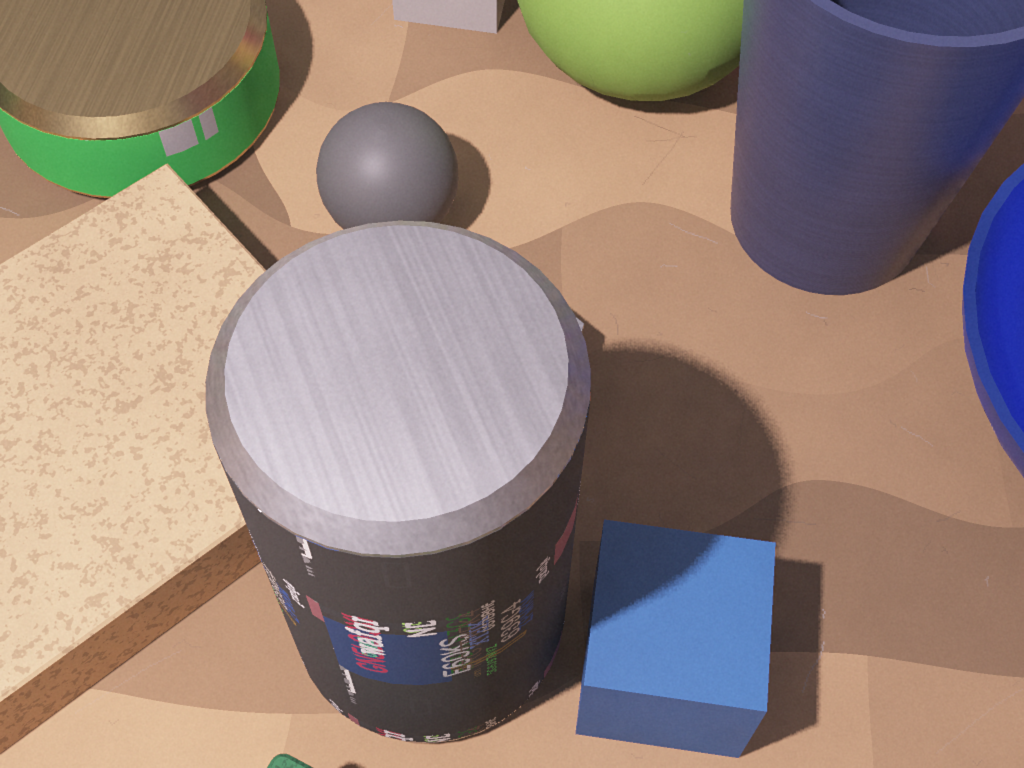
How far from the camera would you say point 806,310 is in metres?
0.377

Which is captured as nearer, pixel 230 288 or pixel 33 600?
pixel 33 600

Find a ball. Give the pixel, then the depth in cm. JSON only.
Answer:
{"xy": [387, 167], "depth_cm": 35.5}

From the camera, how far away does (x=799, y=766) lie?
0.313 metres

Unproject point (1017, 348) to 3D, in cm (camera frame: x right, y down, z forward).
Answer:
(13.6, -1.0, 35.8)

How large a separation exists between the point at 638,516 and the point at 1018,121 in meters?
0.182

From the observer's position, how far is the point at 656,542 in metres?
0.299

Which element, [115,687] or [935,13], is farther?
[935,13]

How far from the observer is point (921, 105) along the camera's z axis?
0.296m

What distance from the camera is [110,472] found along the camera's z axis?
32.3cm

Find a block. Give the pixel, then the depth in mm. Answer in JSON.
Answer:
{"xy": [677, 639], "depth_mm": 288}

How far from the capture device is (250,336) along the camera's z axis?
22.8cm

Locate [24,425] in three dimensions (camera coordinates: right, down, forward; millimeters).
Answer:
(-120, 10, 329)

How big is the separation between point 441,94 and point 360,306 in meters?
0.200

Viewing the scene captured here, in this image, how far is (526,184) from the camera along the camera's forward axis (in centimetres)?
39.8

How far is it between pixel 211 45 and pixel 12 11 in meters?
0.060

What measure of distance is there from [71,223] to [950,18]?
0.240 metres

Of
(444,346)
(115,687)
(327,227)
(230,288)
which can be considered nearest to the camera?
(444,346)

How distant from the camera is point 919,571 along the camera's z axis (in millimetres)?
338
